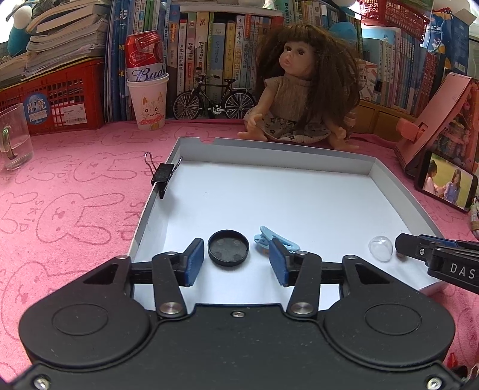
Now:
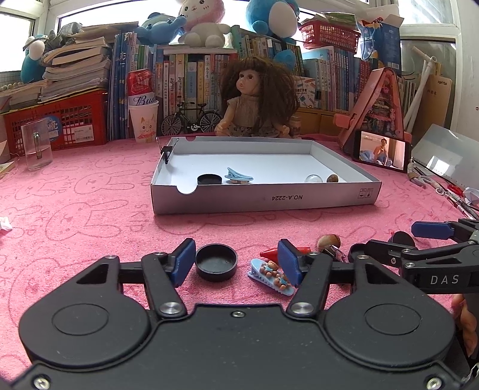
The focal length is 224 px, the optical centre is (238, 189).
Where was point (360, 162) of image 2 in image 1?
[423, 192]
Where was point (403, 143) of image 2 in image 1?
[471, 176]
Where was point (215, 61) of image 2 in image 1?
[251, 23]
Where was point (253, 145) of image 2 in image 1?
[298, 157]
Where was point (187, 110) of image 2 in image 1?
[210, 86]
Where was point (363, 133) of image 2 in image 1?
[433, 155]
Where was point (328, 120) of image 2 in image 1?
[386, 120]
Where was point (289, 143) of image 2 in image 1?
[344, 159]
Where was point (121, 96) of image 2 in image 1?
[121, 66]
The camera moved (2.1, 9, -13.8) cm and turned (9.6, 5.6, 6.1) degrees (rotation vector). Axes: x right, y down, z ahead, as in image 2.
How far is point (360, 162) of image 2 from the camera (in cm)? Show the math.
Match in image 1: (423, 192)
Lens distortion: too large to triangulate
Depth ≈ 47.3 cm
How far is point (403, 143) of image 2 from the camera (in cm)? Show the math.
Match in image 1: (471, 176)
Lens distortion: too large to triangulate
Depth ≈ 44.3 cm
